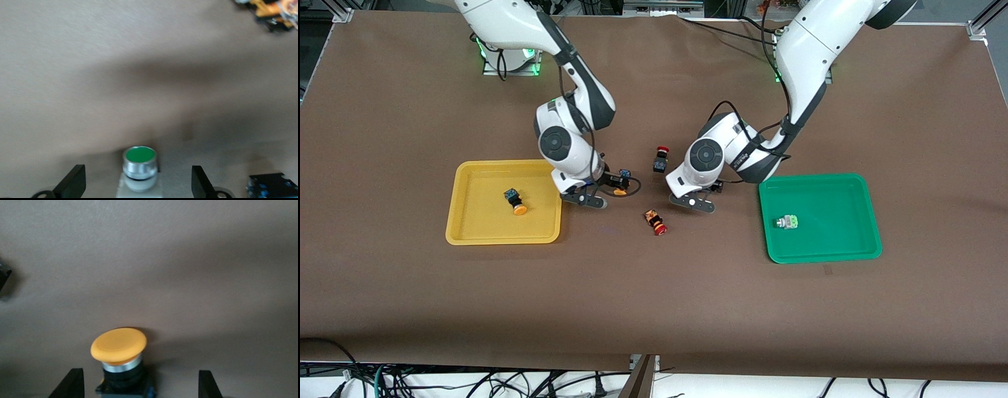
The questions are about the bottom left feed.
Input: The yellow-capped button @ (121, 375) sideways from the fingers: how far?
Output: Centering the tool tip on the yellow-capped button @ (121, 375) calls for a sideways translation of 1.4 centimetres to the left.
